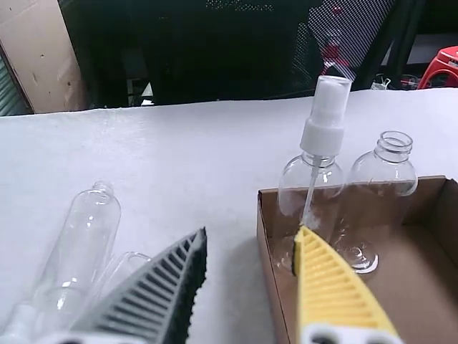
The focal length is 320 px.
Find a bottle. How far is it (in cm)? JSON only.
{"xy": [313, 168], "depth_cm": 19.3}
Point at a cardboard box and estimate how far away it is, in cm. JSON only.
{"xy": [413, 283], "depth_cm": 24.4}
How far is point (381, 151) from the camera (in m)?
0.20
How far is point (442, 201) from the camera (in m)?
0.26
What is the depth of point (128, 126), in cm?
42.3
